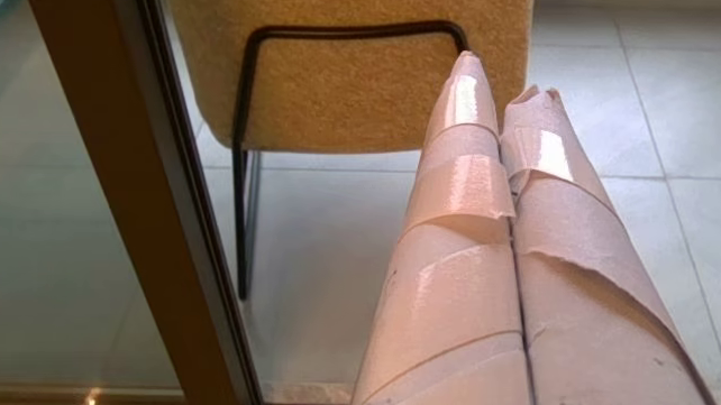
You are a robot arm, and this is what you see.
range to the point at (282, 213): 169 centimeters
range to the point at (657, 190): 169 centimeters
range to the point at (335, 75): 114 centimeters
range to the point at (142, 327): 108 centimeters
